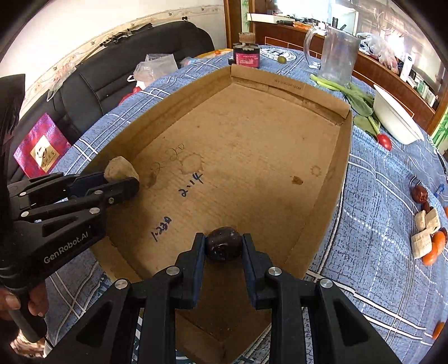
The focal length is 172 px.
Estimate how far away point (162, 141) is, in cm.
19.2
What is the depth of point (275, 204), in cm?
14.2
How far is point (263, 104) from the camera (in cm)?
21.9
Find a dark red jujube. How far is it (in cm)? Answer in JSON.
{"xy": [224, 243], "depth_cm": 10.8}
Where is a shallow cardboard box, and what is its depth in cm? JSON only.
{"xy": [251, 126], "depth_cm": 19.4}
